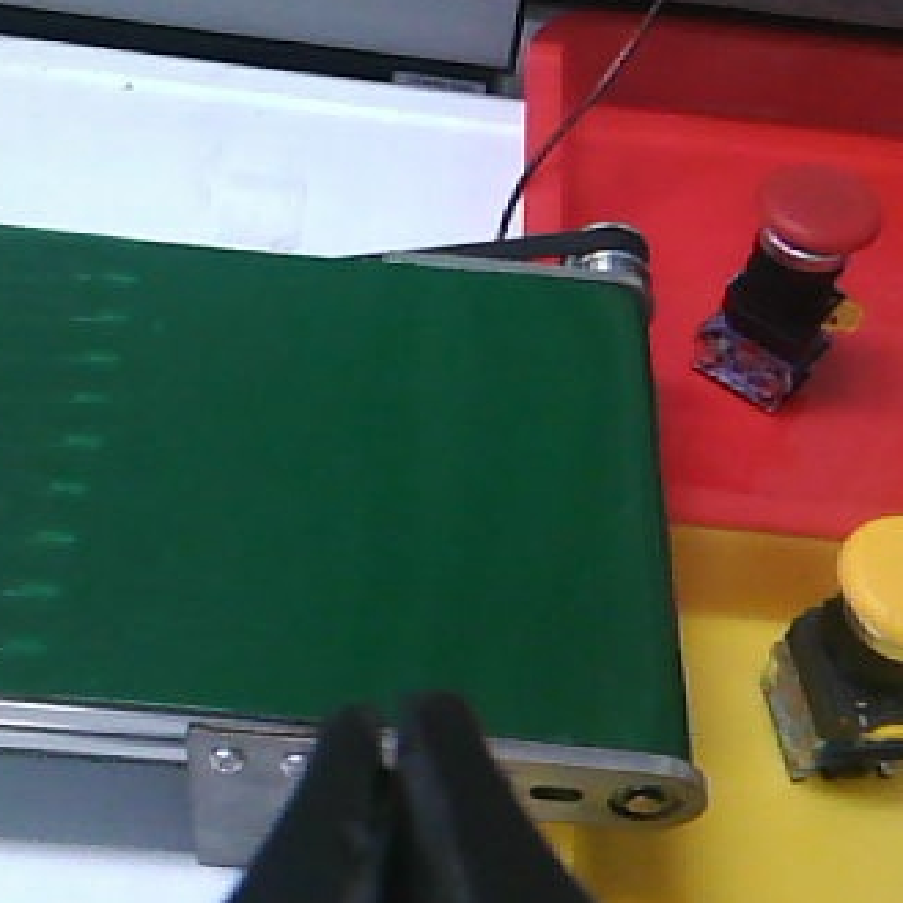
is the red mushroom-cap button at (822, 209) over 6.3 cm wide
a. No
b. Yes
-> a. No
